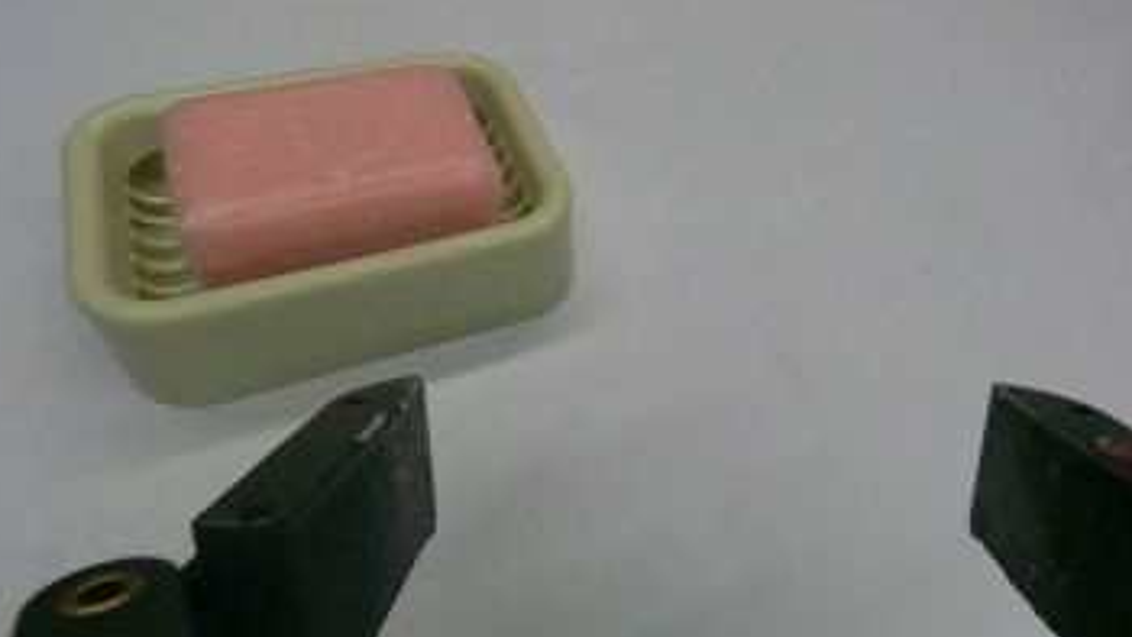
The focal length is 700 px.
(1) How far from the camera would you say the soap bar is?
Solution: 17.0cm.
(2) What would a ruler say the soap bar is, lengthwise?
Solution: 7.4cm.
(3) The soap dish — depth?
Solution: 16.5cm.
